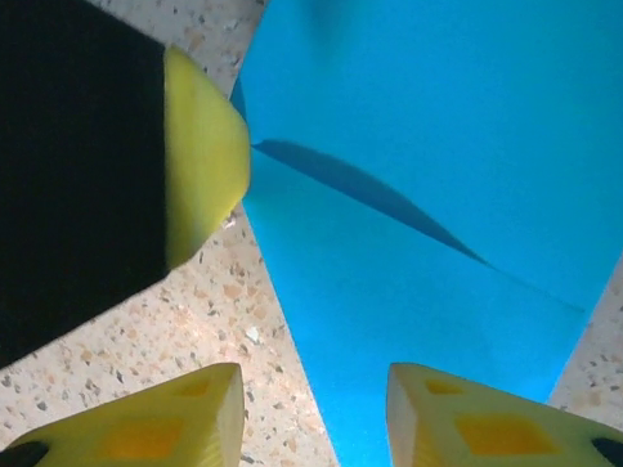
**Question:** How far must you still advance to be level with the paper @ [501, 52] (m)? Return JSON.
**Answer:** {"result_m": 0.059}

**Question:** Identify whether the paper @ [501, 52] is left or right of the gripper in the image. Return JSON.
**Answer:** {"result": "right"}

